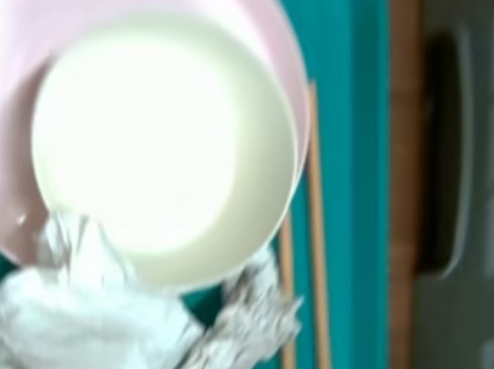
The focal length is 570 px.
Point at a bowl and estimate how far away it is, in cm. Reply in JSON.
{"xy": [165, 139], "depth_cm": 28.5}
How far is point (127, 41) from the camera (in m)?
0.25
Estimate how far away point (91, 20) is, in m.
0.27
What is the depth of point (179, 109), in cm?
28.6
